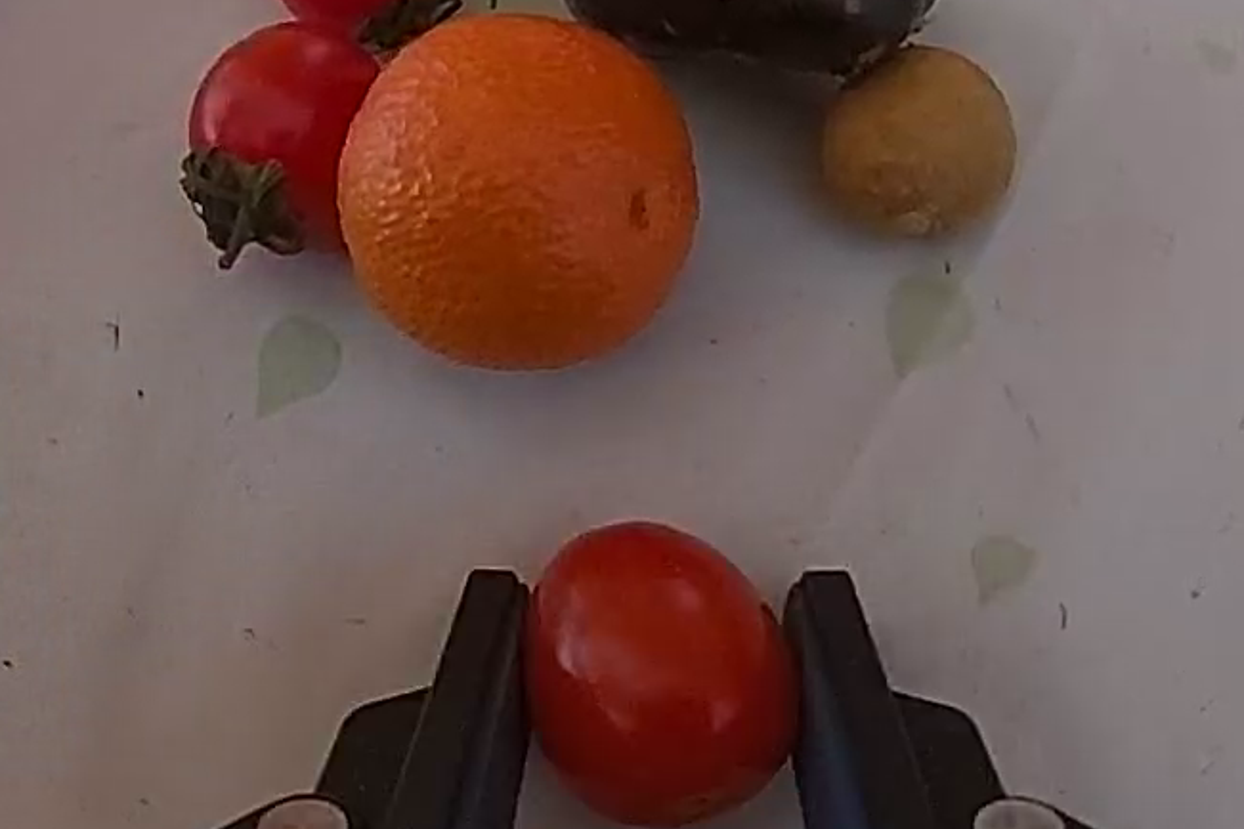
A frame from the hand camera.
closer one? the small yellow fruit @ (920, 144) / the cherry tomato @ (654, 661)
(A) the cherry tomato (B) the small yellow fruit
A
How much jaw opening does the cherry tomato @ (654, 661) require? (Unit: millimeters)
25 millimeters
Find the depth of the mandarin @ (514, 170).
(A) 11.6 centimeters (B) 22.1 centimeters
A
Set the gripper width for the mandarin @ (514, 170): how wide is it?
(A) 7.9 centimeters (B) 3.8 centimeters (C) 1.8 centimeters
B
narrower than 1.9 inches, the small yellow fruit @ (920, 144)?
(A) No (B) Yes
B
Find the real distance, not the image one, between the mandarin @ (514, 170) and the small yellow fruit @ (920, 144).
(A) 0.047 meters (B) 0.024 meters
A
